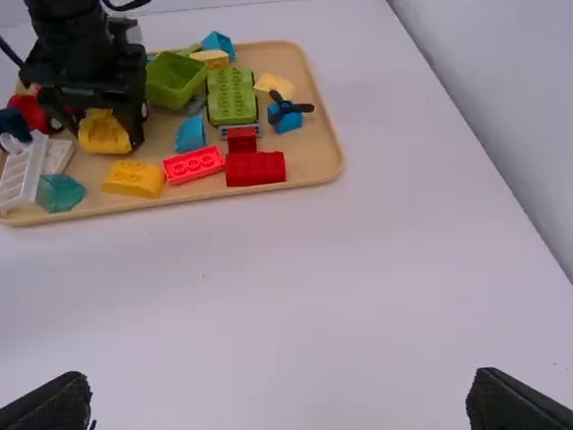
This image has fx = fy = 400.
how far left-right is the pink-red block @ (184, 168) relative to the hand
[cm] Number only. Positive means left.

10.5

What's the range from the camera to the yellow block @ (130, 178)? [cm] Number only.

41.0

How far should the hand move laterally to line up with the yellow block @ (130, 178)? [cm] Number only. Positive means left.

15.6

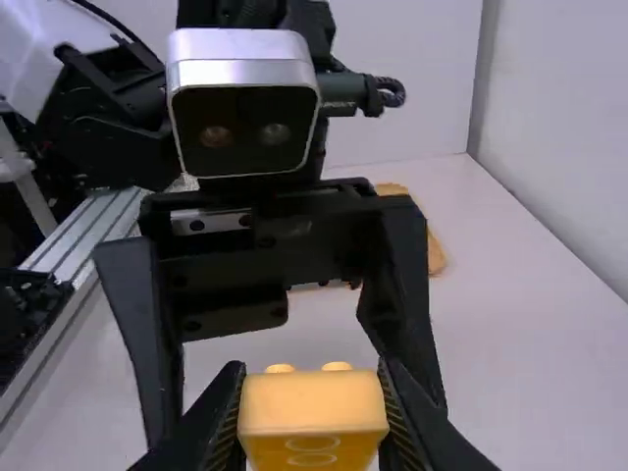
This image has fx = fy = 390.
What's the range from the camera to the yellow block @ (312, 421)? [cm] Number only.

8.0

